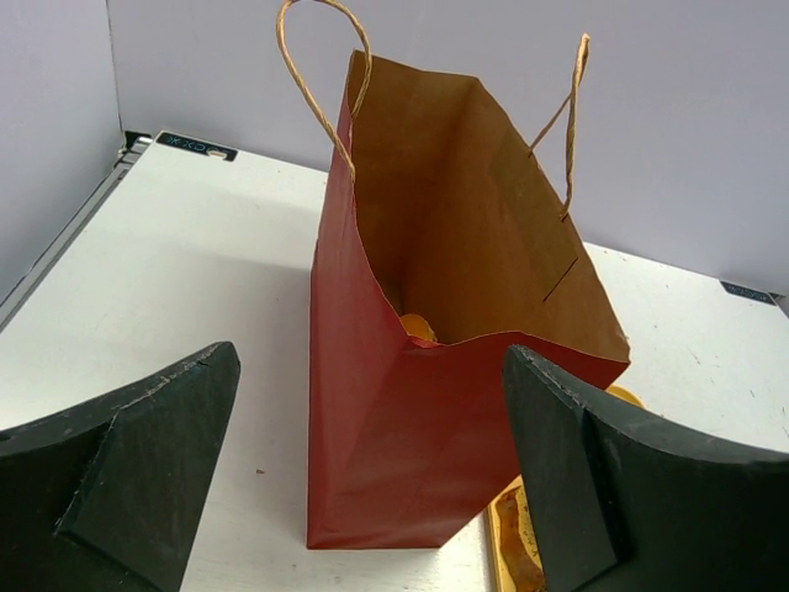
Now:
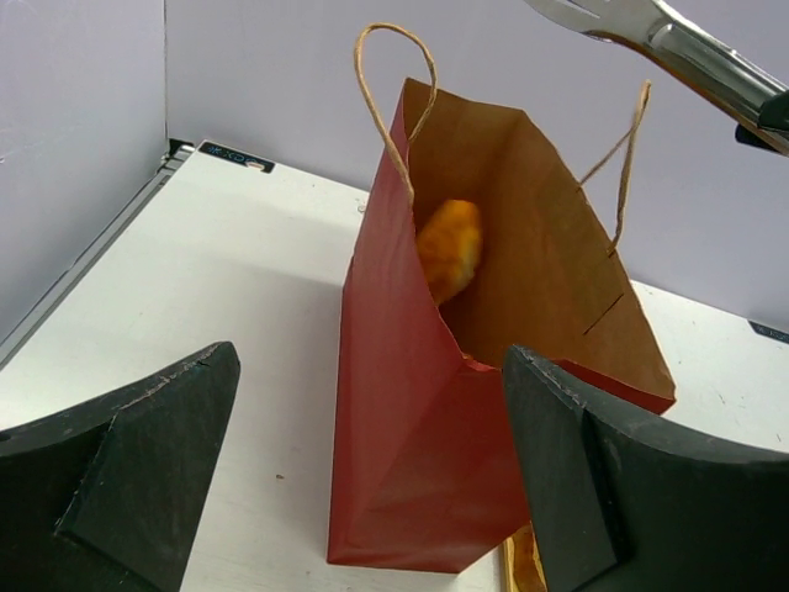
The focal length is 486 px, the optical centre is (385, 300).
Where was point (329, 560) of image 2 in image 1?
[309, 546]
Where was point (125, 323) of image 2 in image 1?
[88, 326]
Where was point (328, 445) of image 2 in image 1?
[306, 435]
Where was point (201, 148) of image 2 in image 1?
[159, 139]
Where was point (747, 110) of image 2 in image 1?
moved
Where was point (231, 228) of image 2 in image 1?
[195, 221]
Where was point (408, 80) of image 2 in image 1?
[355, 53]
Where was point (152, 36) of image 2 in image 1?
[94, 22]
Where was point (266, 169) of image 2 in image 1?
[229, 157]
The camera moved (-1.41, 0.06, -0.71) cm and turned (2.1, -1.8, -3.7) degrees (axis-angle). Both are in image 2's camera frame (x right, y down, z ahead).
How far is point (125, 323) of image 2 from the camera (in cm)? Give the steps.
Match in image 1: (88, 326)
Lens distortion: small
Without the rotation = (88, 326) rotated by (-2.1, 1.8, 3.7) degrees = (106, 325)
Parallax in x = 106 - 125 = -19 px
Pixels from centre = 106 - 385 = -279 px
Depth = (focal length * move right - pixels from centre * move ahead) / parallax = (486 * (-1.41) - (-279) * (-0.71)) / (-19) = (-685.26 - 198.09) / (-19) = -883.35 / (-19) = 46.5 cm
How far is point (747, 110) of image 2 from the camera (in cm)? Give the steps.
Match in image 1: it moved, so can't triangulate
Estimated depth: about 24.2 cm
